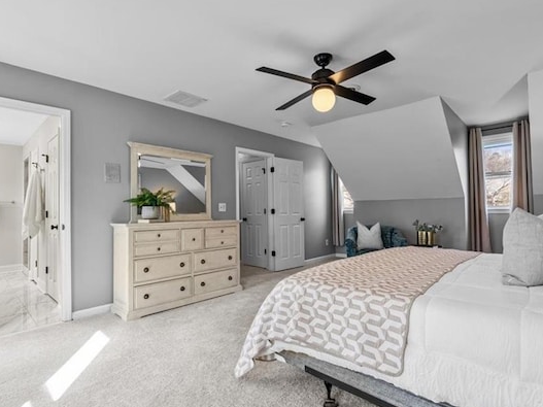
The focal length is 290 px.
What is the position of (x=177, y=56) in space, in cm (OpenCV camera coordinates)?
(-86, -134, 265)

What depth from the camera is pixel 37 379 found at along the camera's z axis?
6.33 feet

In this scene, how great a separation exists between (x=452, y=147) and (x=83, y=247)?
4.75m

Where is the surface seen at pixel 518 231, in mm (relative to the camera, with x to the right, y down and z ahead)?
(1217, 137, 1435)

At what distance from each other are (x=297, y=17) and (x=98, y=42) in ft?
5.45

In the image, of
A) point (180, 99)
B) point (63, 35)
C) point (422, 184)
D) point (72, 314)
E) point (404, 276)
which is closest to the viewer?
point (404, 276)

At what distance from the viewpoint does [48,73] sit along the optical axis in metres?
2.92

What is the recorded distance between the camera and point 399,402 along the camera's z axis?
1318mm

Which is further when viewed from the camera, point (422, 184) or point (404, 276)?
point (422, 184)

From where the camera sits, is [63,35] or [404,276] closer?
[404,276]

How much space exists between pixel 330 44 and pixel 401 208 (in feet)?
11.5

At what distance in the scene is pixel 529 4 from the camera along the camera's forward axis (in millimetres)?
2005

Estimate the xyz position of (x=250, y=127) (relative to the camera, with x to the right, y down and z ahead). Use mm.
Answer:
(-348, -1283, 4888)

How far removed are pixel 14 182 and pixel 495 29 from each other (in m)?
7.45

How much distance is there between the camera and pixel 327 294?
1.56m

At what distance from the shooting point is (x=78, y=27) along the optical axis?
2206 mm

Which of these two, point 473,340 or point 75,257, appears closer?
point 473,340

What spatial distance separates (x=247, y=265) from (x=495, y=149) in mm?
4809

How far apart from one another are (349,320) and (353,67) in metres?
1.88

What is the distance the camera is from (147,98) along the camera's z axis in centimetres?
358

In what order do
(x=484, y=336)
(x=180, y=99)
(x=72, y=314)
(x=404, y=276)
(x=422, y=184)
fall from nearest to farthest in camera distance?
(x=484, y=336) < (x=404, y=276) < (x=72, y=314) < (x=180, y=99) < (x=422, y=184)

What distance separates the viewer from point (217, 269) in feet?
12.5

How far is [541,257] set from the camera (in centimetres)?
140
